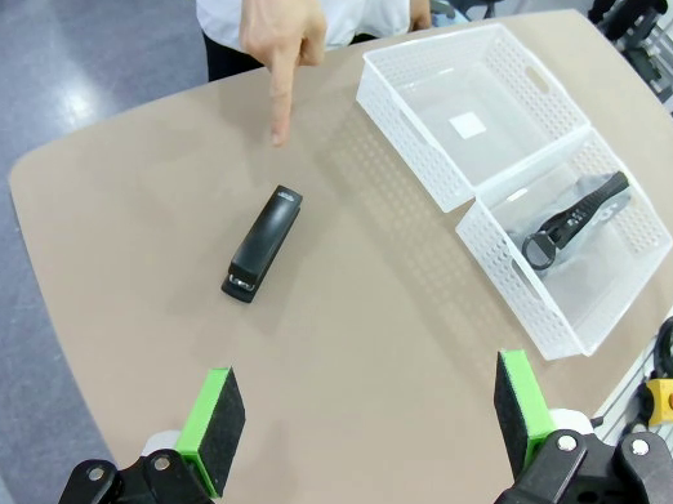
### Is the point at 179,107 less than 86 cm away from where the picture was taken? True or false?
true

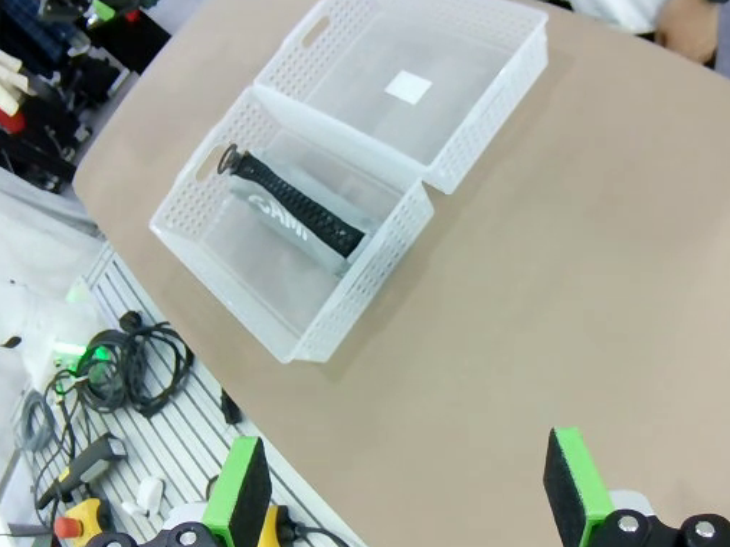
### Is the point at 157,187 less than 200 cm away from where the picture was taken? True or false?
true

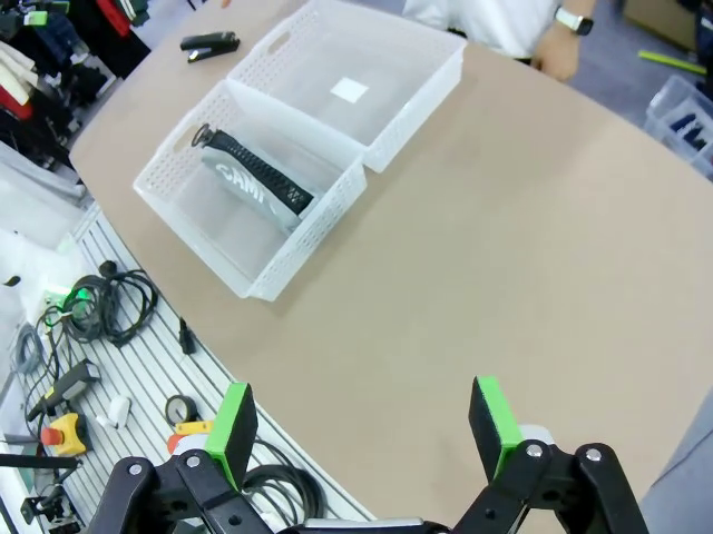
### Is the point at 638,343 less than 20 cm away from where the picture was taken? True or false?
false

